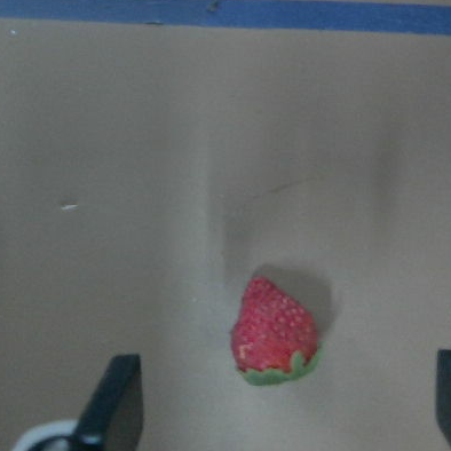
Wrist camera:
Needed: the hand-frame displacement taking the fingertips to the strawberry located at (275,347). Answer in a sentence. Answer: To bring the fingertips to the strawberry located at (275,347), the gripper must move 0.3 centimeters left, 0.2 centimeters up and 1.2 centimeters forward.
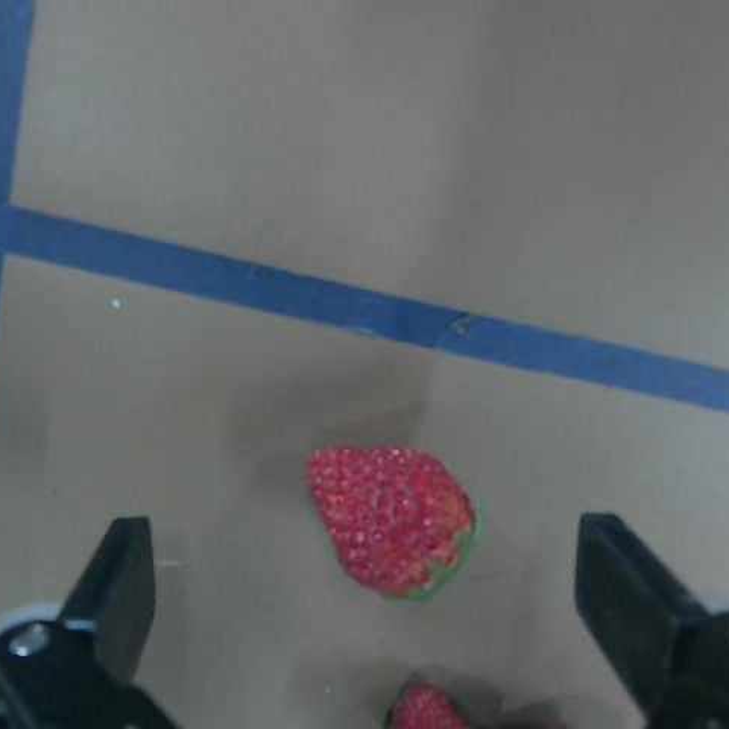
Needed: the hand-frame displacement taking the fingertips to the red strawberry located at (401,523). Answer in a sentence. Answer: To bring the fingertips to the red strawberry located at (401,523), the gripper must move 0.7 centimeters right, 0.9 centimeters up and 1.3 centimeters back.
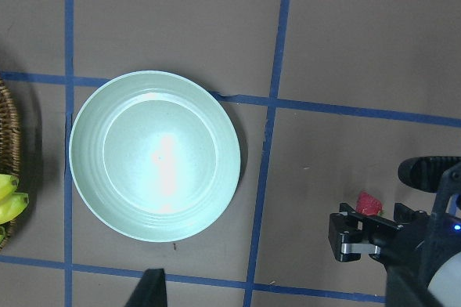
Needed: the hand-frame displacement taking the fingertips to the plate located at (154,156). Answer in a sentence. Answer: To bring the fingertips to the plate located at (154,156), the gripper must move 13.1 centimeters left, 1.6 centimeters up and 28.7 centimeters forward.
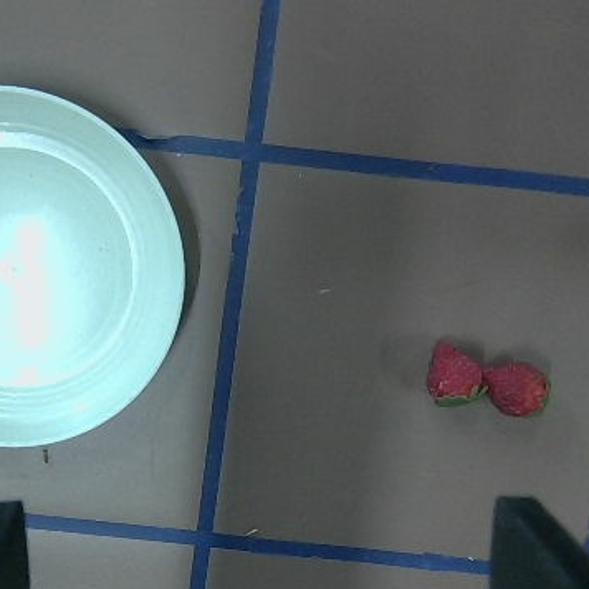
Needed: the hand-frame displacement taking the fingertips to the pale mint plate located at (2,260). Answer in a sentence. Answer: To bring the fingertips to the pale mint plate located at (2,260), the gripper must move 13.1 centimeters left, 1.8 centimeters up and 28.7 centimeters forward.
